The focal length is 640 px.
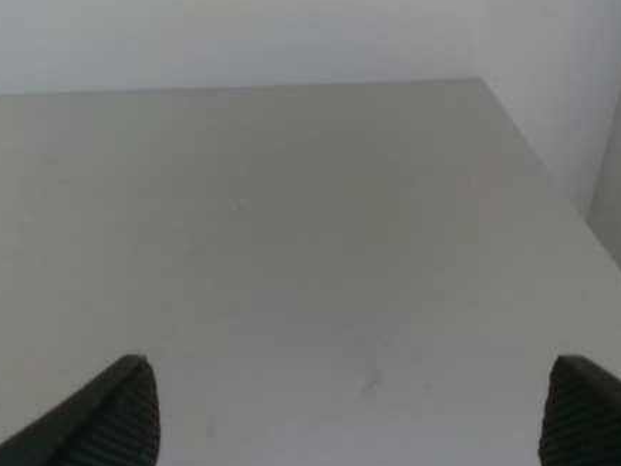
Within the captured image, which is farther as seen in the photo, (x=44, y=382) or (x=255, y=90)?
(x=255, y=90)

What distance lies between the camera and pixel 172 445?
0.286 metres

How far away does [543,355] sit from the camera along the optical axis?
12.90 inches

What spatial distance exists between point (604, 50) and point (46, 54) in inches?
20.96

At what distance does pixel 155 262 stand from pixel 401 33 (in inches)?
13.68

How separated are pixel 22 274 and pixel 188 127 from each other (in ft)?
0.695

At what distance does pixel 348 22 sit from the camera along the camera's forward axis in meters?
0.597

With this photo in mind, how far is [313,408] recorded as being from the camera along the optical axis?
0.302 meters

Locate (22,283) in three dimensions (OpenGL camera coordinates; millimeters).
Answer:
(-167, -29, -377)

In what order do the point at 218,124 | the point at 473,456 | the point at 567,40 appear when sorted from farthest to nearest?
the point at 567,40 → the point at 218,124 → the point at 473,456

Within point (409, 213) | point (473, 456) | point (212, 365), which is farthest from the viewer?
point (409, 213)

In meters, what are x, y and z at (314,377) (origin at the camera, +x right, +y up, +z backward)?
(0.002, -0.071, -0.317)

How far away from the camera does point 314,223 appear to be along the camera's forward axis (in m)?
0.427

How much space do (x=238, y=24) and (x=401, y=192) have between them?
248mm

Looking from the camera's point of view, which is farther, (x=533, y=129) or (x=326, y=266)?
(x=533, y=129)

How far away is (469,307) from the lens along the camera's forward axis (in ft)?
1.171

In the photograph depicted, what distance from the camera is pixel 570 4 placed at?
59.8cm

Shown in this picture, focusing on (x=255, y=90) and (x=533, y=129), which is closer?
(x=255, y=90)

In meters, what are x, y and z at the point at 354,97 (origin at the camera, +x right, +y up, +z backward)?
(0.041, 0.128, -0.603)

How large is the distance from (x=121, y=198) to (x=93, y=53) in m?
0.216

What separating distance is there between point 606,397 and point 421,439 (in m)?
0.201

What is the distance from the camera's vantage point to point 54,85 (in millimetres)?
617

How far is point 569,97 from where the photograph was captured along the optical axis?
652mm
